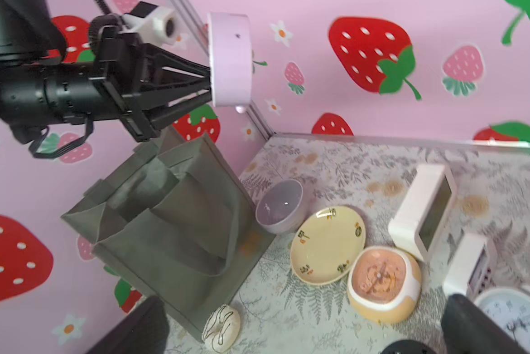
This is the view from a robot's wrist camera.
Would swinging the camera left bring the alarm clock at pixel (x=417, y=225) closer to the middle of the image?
no
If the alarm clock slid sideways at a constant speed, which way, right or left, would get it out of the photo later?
left
